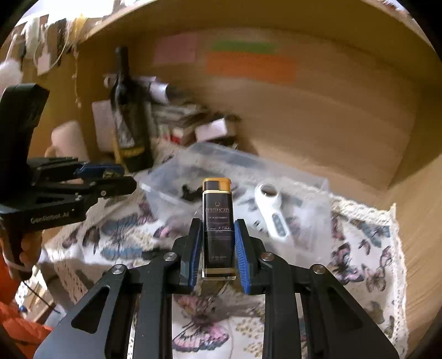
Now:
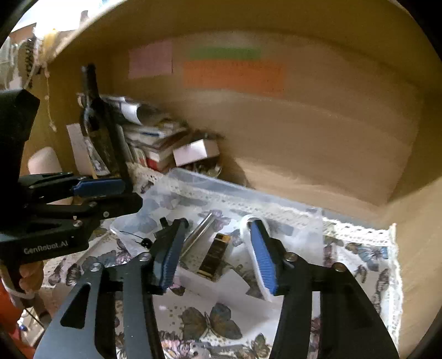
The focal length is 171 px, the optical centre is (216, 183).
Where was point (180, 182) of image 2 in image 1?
[200, 155]
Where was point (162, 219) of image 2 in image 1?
[183, 187]
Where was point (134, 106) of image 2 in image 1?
[164, 86]
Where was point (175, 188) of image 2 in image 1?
[196, 161]
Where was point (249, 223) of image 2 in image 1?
[263, 190]
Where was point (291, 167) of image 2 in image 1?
[300, 149]
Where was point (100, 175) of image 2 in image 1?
[124, 147]
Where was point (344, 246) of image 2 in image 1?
[348, 221]
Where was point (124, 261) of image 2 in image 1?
[146, 222]
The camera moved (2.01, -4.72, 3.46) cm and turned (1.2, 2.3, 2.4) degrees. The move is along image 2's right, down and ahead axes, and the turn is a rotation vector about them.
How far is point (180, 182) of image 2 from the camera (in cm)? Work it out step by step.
Same point in image 1: (200, 155)
Lens distortion: small
Without the rotation = (200, 155) rotated by (-1.2, -2.3, -2.4) degrees = (192, 159)
Parallax in y = 159 − 182 = -23 px
Pixels from centre = 159 − 183 = -24 px
Depth = (focal length × move down − pixels from centre × move ahead) ÷ parallax = (171 × (-4.72) − (-24) × 3.46) ÷ (-23) = (-807.12 − (-83.04)) ÷ (-23) = -724.08 ÷ (-23) = 31.5 cm
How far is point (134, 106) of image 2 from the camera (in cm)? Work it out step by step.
Same point in image 1: (164, 86)
Lens distortion: too large to triangulate
Estimated depth ≈ 25.7 cm
